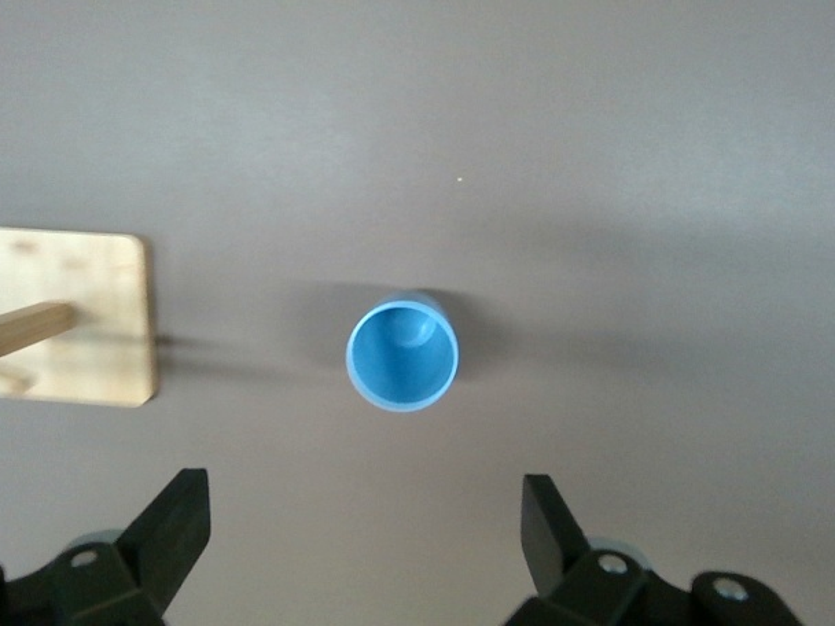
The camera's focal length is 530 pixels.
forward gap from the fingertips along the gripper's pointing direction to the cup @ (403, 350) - 31 cm
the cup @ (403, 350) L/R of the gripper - right
